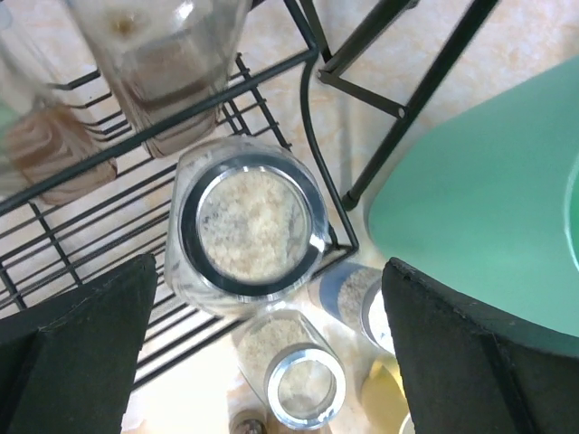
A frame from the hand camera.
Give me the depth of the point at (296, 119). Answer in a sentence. Seen from the camera, the point at (296, 119) lies at a depth of 438 mm.
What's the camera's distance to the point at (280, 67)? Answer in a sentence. Along the camera's viewing axis, the point at (280, 67) is 180 mm out.
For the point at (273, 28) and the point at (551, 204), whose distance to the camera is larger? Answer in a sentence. Measured from the camera, the farther of the point at (273, 28) and the point at (551, 204) is the point at (273, 28).
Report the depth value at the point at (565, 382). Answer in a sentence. The point at (565, 382) has a depth from the camera of 59 mm.
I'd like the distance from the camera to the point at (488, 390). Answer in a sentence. The point at (488, 390) lies at roughly 79 mm from the camera.
